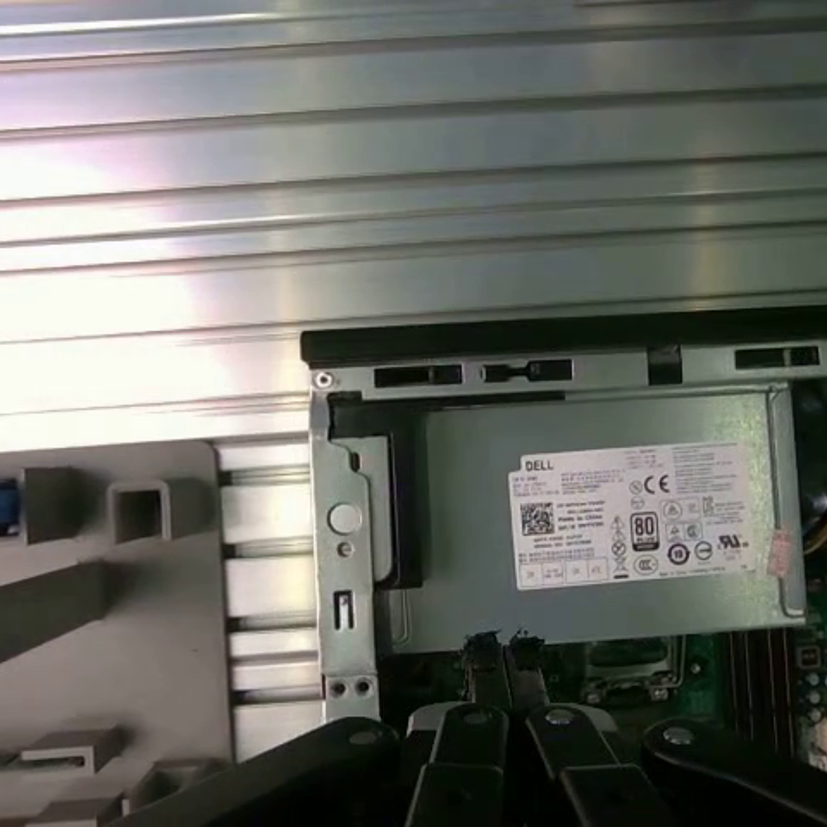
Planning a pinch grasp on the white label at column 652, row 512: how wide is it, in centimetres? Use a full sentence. A gripper closing on the white label at column 652, row 512 needs an opening of about 4.1 centimetres.
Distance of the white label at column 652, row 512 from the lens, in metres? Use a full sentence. The white label at column 652, row 512 appears at a camera distance of 0.216 metres.
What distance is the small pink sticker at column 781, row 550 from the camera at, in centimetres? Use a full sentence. Looking through the camera, the small pink sticker at column 781, row 550 is about 21.7 centimetres away.
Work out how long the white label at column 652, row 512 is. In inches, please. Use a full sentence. In the real world, the longest dimension of the white label at column 652, row 512 is about 3.0 inches.
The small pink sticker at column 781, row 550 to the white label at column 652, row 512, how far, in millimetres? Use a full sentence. The actual distance between the small pink sticker at column 781, row 550 and the white label at column 652, row 512 is close to 44 millimetres.
